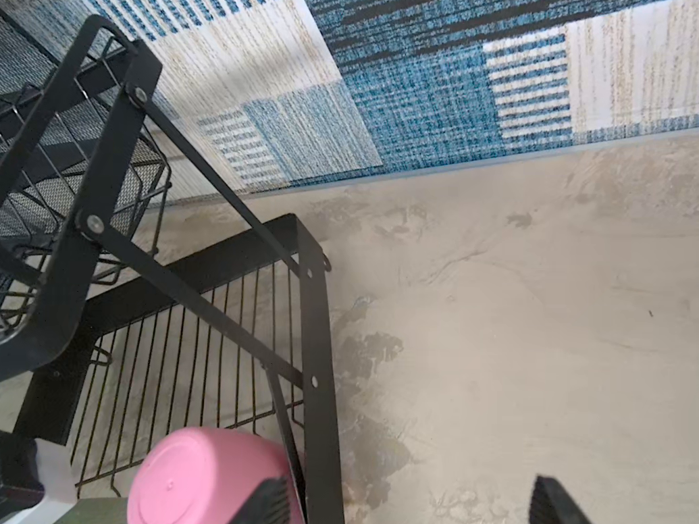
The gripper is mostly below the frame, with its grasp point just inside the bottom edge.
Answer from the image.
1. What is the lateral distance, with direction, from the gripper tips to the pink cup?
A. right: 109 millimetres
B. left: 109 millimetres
B. left: 109 millimetres
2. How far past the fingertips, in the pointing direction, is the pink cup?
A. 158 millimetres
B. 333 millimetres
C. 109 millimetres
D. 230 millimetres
C. 109 millimetres
